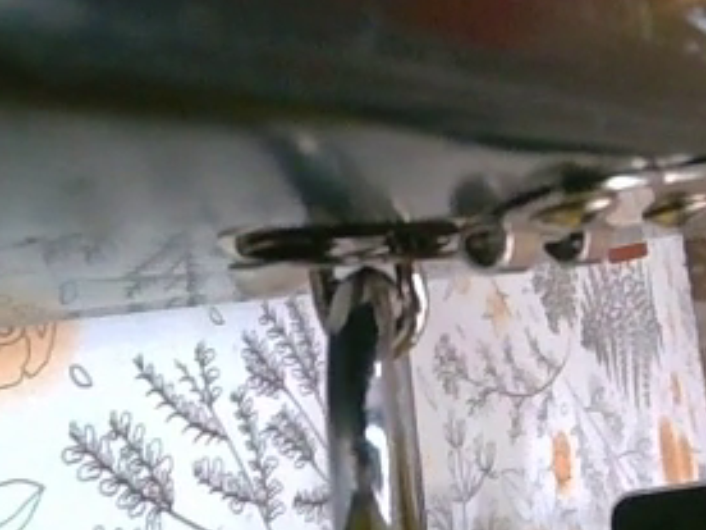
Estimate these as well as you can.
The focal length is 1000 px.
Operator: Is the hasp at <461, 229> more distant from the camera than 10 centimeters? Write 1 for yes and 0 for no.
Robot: 0
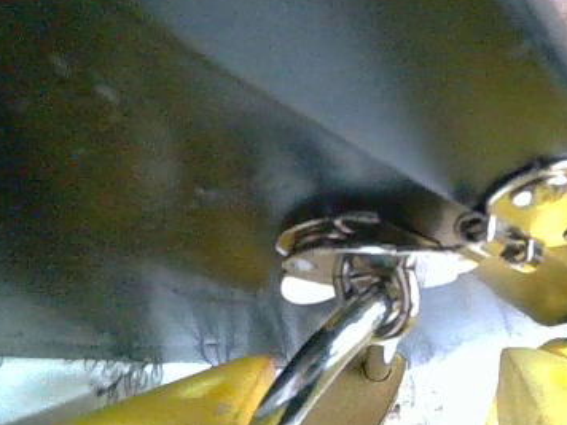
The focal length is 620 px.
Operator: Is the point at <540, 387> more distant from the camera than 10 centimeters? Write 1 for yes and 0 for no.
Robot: 0
